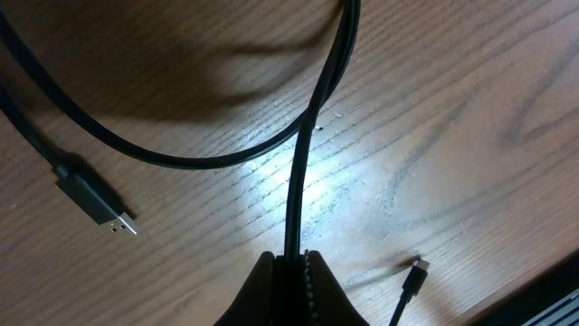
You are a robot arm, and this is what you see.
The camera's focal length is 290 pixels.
- Guess how far the spot at x=362, y=209 is from the lens.
- 7.1 inches
- Is the spot at x=78, y=241 set back farther from the camera than the spot at x=139, y=13?
- yes
- How far from the camera would you say the flat plug at x=96, y=198 is?
- 5.2 inches
- which is deeper the spot at x=132, y=143 or the spot at x=206, y=281
- the spot at x=206, y=281
- What's the camera's distance to the spot at x=231, y=230?
- 6.4 inches
- Depth estimate for the spot at x=26, y=112, please.
- 4.7 inches
- What is the direct line distance between the spot at x=132, y=143 and the flat plug at x=96, y=198?
- 1.2 inches
